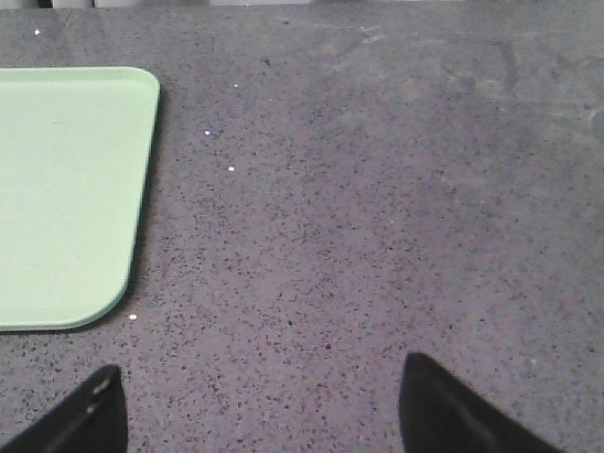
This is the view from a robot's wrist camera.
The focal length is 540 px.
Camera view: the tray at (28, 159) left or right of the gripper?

left

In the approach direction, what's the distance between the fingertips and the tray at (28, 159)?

about 31.6 cm

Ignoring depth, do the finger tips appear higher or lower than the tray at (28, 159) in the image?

lower

